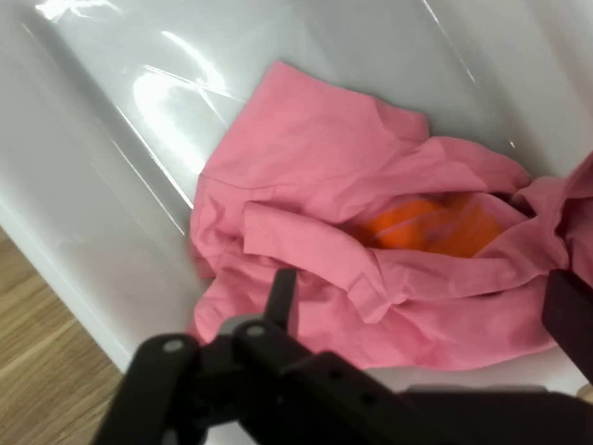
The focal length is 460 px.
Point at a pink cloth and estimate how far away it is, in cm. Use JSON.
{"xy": [324, 154], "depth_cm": 27.4}
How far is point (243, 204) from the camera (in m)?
0.28
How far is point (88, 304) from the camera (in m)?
0.23
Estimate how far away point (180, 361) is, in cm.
10.2
